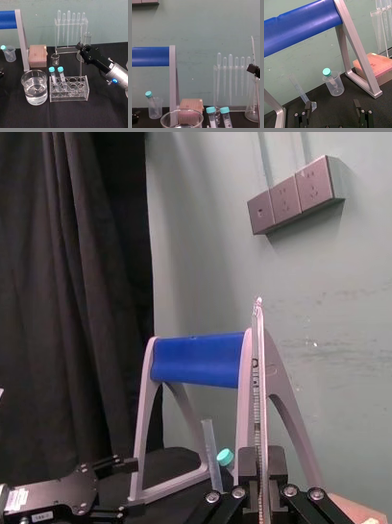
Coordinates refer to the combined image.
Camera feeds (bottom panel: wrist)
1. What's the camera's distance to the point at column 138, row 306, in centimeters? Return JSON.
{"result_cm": 134.6}
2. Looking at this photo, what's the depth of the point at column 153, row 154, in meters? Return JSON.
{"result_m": 1.404}
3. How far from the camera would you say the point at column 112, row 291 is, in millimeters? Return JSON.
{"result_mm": 1055}
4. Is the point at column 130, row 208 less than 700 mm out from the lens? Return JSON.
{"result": false}
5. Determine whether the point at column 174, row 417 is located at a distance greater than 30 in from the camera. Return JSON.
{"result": true}
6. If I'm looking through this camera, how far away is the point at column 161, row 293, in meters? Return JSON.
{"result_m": 1.502}
